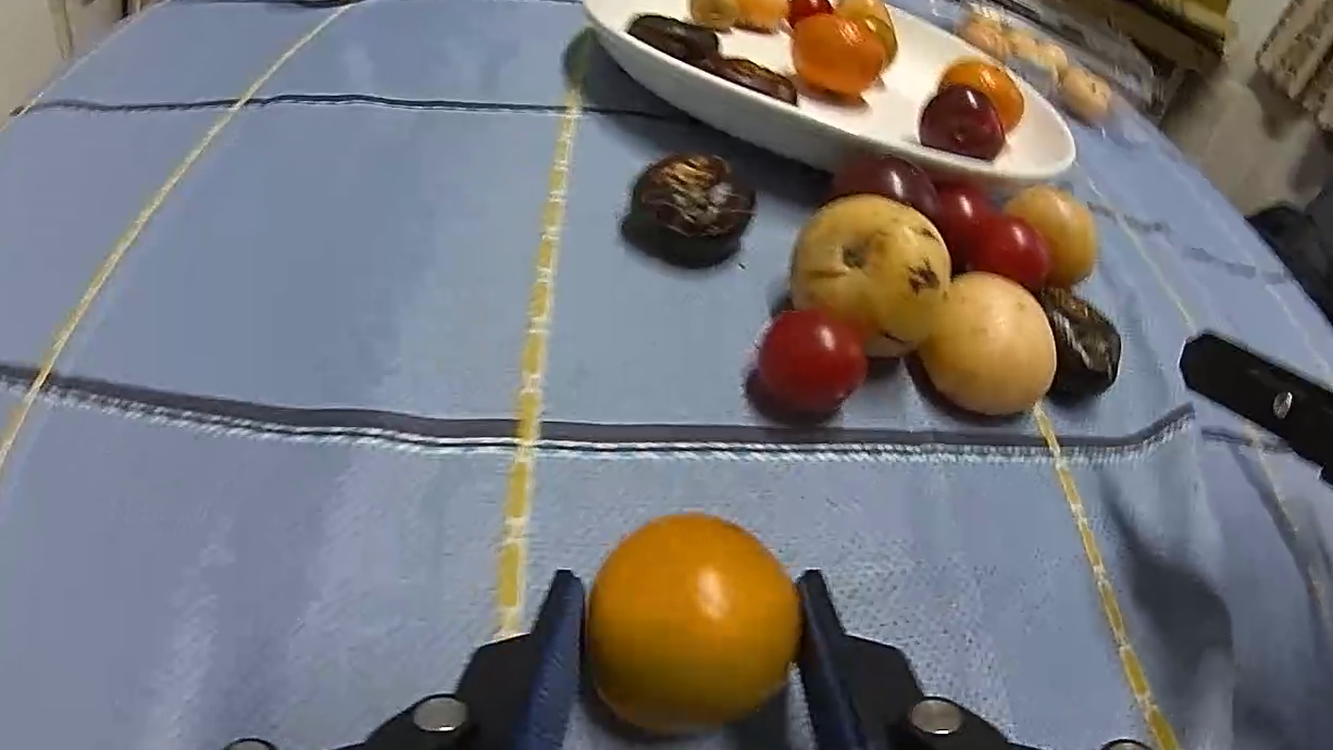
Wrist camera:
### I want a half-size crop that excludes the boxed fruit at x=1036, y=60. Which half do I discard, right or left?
right

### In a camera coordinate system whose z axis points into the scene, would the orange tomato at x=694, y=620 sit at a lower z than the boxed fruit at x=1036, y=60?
yes

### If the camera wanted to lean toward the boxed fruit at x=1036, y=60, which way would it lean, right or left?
right

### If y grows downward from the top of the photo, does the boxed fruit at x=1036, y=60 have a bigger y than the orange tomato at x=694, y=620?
no

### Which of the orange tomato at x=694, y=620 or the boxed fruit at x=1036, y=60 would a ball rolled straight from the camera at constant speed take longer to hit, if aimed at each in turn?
the boxed fruit

